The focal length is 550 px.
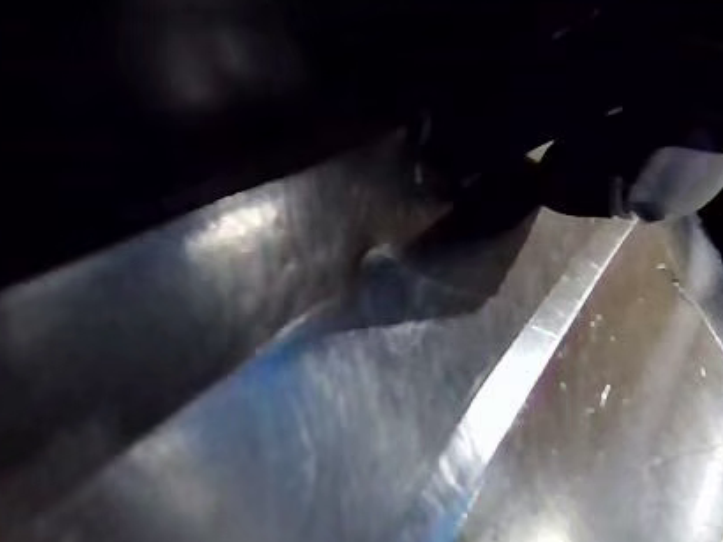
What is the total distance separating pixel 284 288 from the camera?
6.7 cm

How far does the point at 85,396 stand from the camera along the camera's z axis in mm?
50

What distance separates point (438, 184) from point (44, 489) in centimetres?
6.8

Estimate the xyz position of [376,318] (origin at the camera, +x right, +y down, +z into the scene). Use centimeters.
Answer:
(0.2, 0.7, 7.6)

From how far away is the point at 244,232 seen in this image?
65 mm

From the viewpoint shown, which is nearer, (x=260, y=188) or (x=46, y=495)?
(x=46, y=495)

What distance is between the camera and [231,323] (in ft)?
0.199

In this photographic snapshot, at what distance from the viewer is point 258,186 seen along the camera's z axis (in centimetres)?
6.8

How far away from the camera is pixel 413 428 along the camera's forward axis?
72 mm

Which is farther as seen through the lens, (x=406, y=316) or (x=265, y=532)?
(x=406, y=316)

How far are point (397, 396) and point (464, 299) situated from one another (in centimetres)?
2.4

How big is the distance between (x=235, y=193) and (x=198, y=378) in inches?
0.90

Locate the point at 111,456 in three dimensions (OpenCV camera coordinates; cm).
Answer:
(-2.3, 1.7, 4.9)

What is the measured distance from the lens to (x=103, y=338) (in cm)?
5.2

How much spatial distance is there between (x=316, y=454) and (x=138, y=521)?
0.020 metres

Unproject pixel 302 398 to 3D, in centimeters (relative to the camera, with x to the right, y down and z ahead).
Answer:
(-0.7, 1.5, 6.3)

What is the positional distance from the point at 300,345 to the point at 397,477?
0.80 inches

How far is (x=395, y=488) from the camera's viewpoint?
0.066 meters

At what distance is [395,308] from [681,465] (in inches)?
3.12

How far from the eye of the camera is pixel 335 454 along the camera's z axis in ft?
0.205
